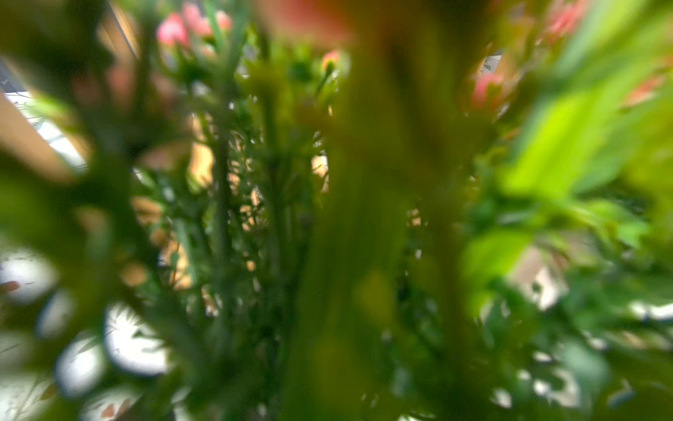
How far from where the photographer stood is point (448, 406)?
0.209ft

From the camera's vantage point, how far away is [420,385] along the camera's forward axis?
7.6cm

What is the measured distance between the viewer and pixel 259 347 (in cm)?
9.2

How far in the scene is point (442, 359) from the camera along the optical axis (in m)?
0.074

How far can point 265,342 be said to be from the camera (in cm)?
9.3

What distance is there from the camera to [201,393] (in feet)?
0.253

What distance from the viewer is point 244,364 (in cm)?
7.7
